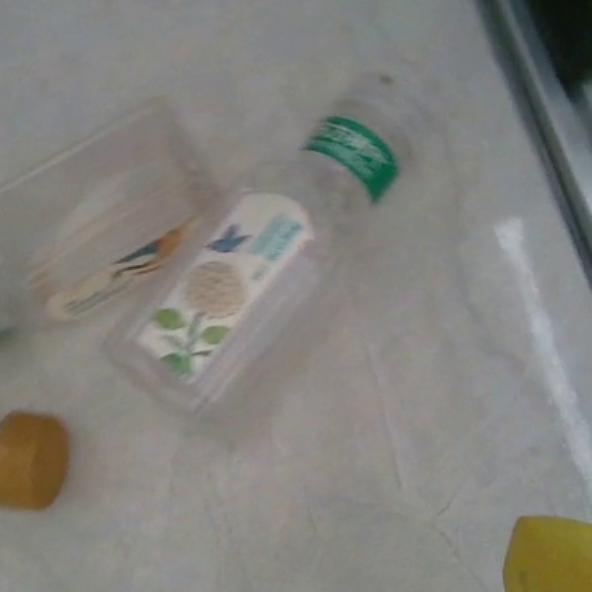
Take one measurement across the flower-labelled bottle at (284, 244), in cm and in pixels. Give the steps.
Real size ≈ 15.2 cm
Endpoints: (162, 400), (400, 97)
Size in the image = √((400 − 162)² + (400 − 97)²) = 385 px
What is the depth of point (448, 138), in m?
0.293
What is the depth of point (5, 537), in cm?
28.3
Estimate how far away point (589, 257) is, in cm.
26.5
